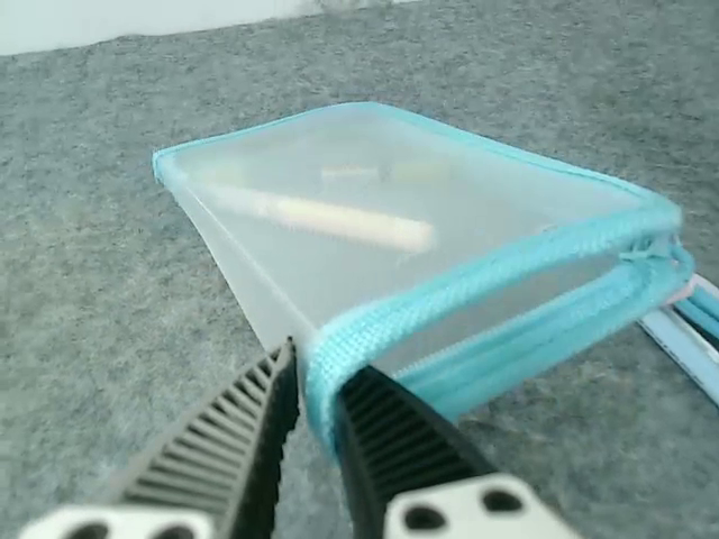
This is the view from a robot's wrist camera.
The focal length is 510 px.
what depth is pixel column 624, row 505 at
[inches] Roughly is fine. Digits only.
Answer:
6
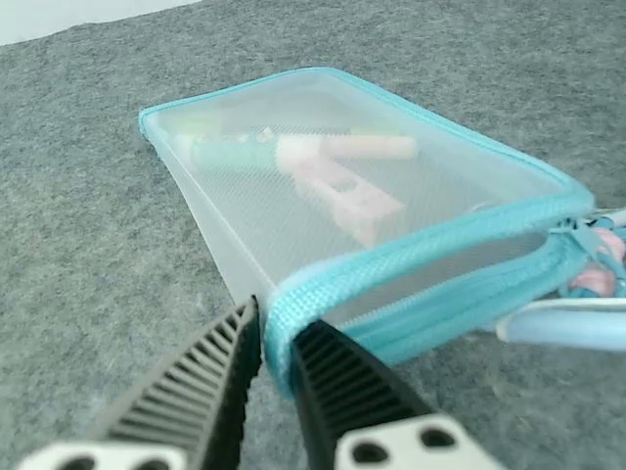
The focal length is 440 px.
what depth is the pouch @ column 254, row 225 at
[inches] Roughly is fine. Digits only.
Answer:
8
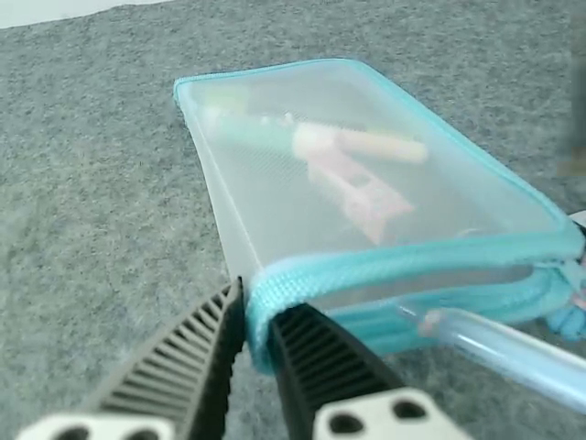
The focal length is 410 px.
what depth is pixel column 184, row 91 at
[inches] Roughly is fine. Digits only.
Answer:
10
